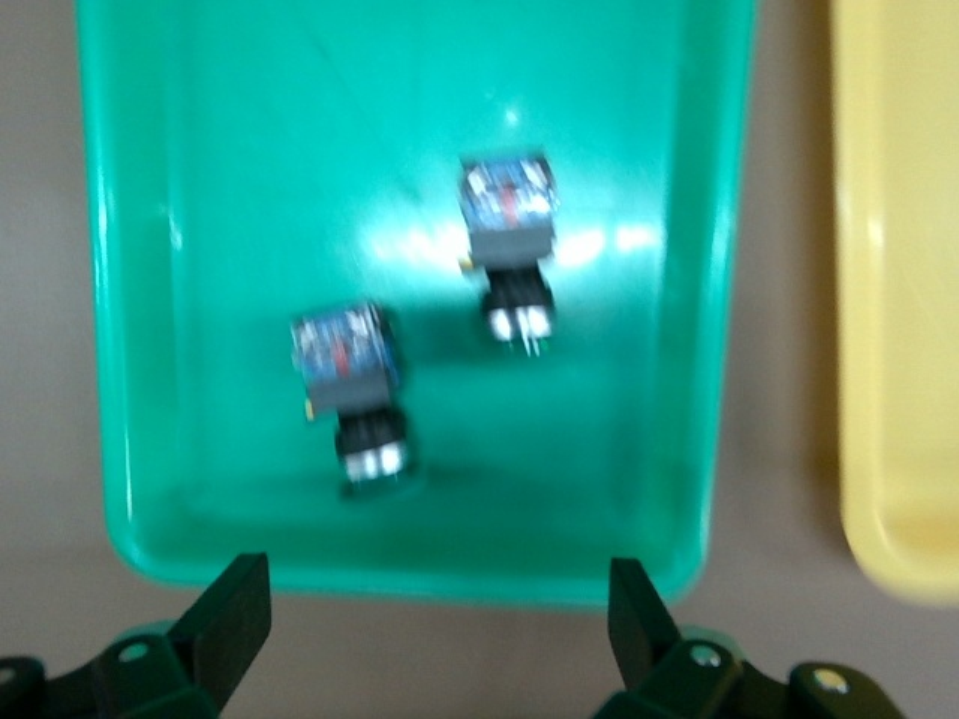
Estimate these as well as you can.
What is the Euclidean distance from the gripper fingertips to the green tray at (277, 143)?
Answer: roughly 18.8 cm
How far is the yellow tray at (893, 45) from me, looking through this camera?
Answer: It's about 23.1 cm away.
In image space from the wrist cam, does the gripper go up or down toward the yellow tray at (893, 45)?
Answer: Up, in the image.
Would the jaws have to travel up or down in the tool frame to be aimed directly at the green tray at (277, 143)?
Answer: It's up.
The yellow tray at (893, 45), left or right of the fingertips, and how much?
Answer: 17.6 cm to the right or so.
